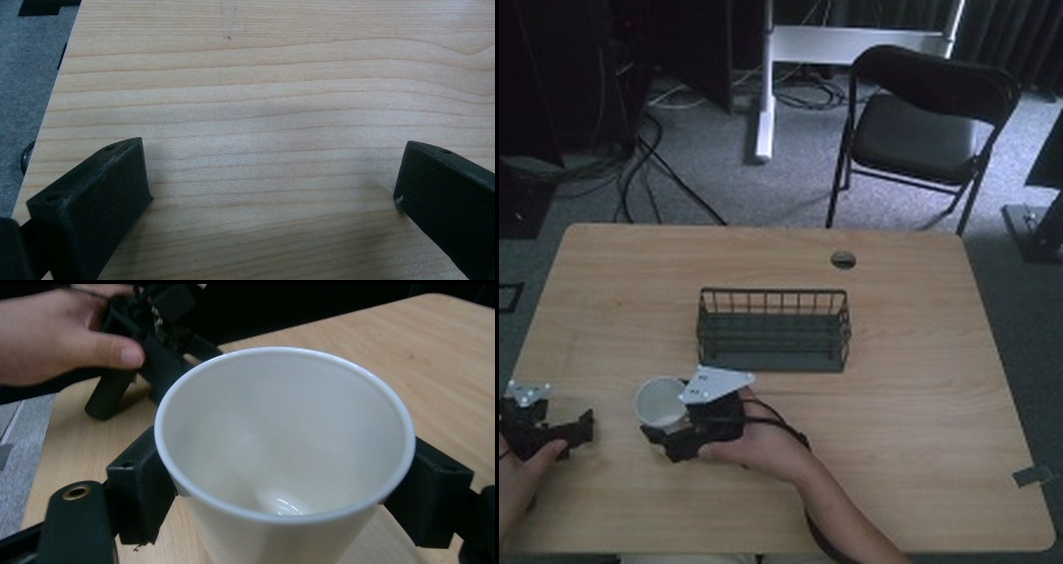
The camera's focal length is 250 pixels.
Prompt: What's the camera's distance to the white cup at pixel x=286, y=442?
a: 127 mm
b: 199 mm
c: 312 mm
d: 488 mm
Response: a

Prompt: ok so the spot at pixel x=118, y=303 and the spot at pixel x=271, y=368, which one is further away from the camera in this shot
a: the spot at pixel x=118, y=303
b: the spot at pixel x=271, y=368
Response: a

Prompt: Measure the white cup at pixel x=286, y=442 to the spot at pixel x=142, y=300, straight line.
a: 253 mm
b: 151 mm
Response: b

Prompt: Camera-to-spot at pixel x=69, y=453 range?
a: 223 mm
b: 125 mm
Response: a

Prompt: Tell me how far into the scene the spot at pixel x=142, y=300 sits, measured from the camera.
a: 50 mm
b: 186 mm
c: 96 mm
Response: b

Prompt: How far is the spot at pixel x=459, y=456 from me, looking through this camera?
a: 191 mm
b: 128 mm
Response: a

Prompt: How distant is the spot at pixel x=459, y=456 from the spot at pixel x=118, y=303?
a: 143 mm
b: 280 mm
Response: b

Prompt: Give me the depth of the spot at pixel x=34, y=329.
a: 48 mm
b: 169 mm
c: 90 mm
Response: b

